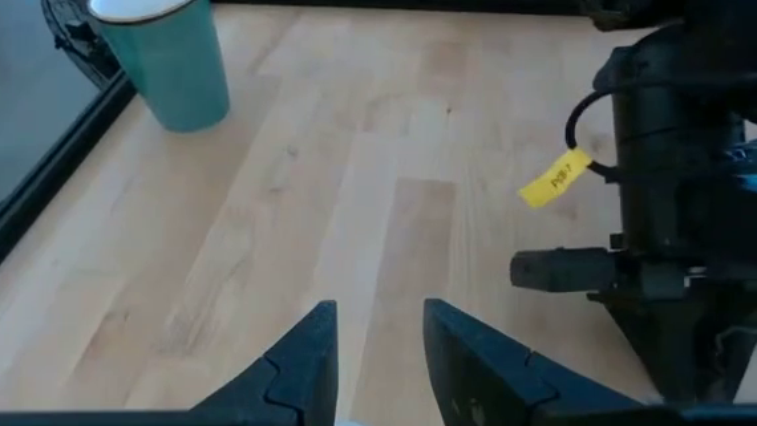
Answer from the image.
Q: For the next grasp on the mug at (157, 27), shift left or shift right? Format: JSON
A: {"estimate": "left"}
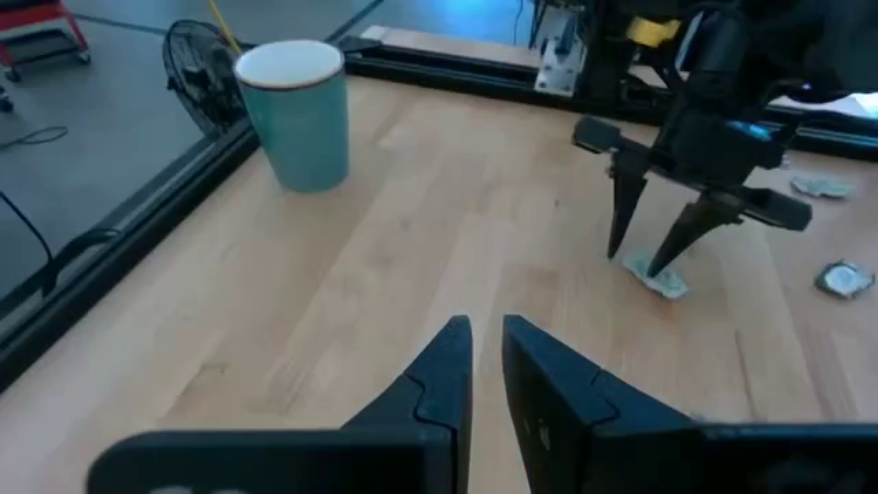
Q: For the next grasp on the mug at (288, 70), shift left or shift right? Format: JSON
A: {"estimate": "left"}
